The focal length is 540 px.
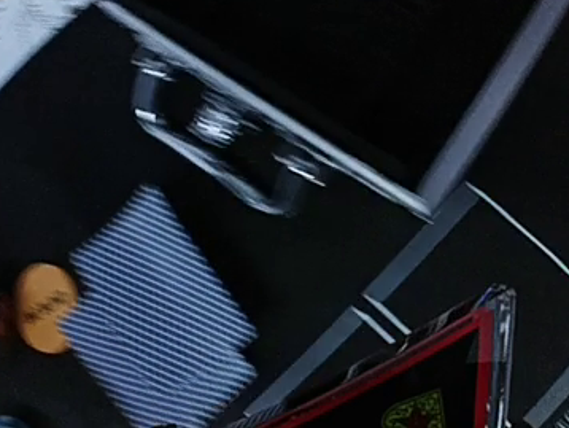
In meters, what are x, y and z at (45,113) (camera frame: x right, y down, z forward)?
(-0.144, -0.057, 0.300)

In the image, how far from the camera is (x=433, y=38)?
0.786 feet

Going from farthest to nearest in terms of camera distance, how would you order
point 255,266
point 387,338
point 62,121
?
1. point 62,121
2. point 255,266
3. point 387,338

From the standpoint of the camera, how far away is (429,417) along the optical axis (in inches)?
3.25

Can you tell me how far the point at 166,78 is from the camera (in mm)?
262

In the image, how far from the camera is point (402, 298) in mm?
237

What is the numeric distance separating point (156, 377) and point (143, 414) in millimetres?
19

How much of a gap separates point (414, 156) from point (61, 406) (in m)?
0.23

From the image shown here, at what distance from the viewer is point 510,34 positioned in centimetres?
23.4

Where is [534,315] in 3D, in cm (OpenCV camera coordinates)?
(11.0, 4.7, 22.0)

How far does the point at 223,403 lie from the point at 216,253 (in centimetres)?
7.1

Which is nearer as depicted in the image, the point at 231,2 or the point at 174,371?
the point at 174,371

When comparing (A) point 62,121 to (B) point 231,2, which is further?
(A) point 62,121

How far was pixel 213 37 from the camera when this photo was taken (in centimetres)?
26.6

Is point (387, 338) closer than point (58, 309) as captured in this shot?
Yes

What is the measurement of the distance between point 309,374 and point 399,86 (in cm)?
13.8

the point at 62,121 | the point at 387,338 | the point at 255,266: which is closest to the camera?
the point at 387,338

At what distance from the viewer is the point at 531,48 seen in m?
0.20

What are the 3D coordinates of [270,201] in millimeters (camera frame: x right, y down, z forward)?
(-6, -6, 253)

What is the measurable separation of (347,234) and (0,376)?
21.8 centimetres

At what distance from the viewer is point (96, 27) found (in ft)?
0.99

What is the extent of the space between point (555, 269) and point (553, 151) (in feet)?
0.18

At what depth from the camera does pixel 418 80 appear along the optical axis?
23.8 cm
